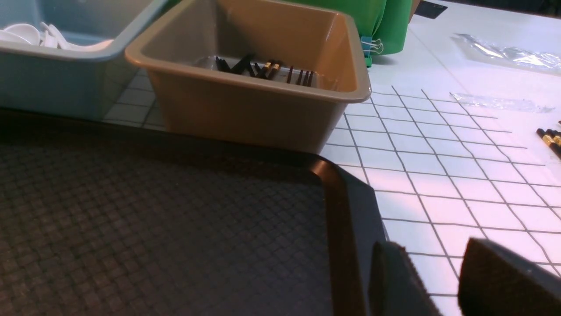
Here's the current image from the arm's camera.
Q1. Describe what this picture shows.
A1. A brown bin and a bluish-grey bin holding a few items sit behind a dark, textured tray on a white surface with a black grid, with dark gripper fingers blurred at the lower right.

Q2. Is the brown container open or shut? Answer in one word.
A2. Open

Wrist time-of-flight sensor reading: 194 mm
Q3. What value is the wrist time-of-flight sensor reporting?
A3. The wrist time-of-flight sensor is reporting 194 mm.

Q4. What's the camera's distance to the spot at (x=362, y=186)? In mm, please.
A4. 345 millimetres

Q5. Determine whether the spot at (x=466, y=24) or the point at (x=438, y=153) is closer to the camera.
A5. The point at (x=438, y=153)

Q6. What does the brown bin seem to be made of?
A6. Plastic

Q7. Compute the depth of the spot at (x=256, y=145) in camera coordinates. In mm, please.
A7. 411 millimetres

